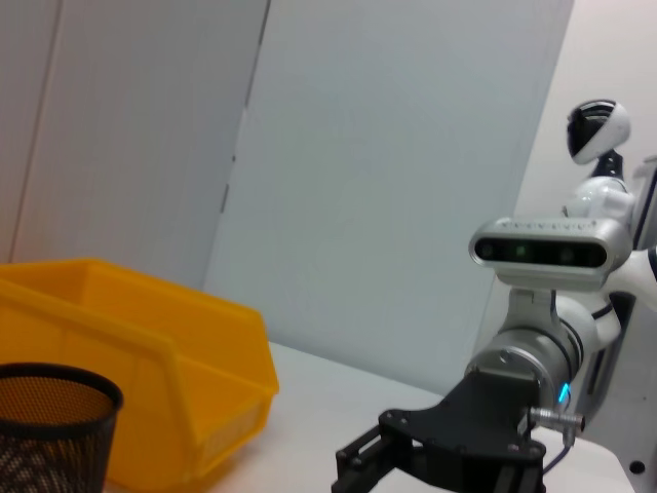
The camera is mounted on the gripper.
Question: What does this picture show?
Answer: A robot arm with a camera and a black gripper reaches over a white table that holds a yellow plastic bin and a black mesh cup, with pale panels behind.

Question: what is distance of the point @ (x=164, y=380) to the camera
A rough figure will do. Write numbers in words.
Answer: Four hundred twenty-three millimetres.

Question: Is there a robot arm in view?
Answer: Yes, on the right.

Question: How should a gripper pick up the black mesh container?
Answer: Pinch its rim gently, keeping it upright.

